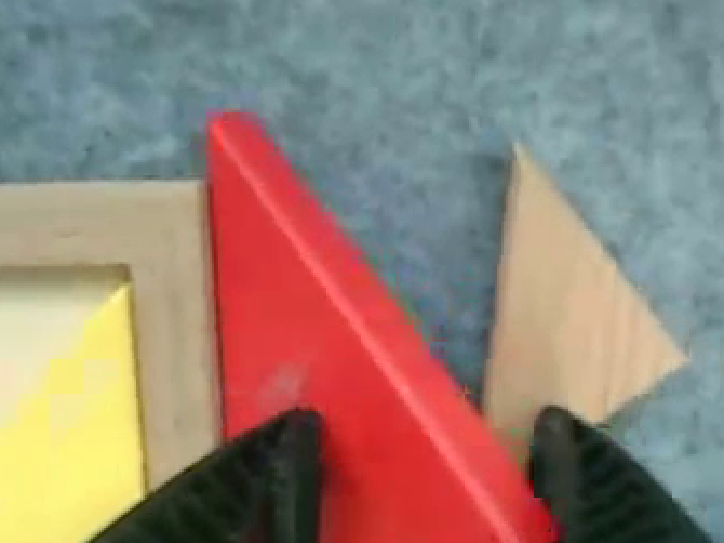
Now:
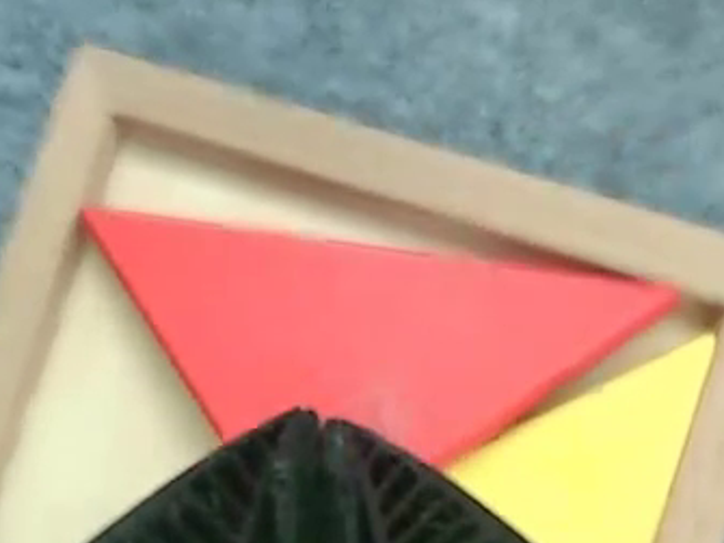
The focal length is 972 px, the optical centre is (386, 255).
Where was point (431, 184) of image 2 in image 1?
out of view
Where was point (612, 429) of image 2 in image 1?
[40, 445]
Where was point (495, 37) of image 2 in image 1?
out of view
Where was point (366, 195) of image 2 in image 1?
out of view
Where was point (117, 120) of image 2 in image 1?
out of view
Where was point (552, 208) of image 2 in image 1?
out of view
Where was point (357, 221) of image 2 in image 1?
out of view
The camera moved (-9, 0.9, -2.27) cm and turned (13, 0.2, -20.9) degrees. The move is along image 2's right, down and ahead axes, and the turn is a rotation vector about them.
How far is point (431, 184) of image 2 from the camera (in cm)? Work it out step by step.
Same point in image 1: out of view, so can't triangulate
Depth ≈ 15.2 cm
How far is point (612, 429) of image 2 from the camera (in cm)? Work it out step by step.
Same point in image 1: (40, 445)
Lens distortion: small
Corrected for the turn = (40, 445) rotated by (-13, -0.2, 20.9) degrees = (-73, 534)
Shift in x = -73 - 612 = -685 px
Pixels from centre = -73 - 386 = -459 px
Depth = (focal length × move right - pixels from centre × move ahead) / shift = (972 × (-9) - (-459) × (-2.27)) / (-685) = (-8748 - 1041.93) / (-685) = -9789.93 / (-685) = 14.3 cm
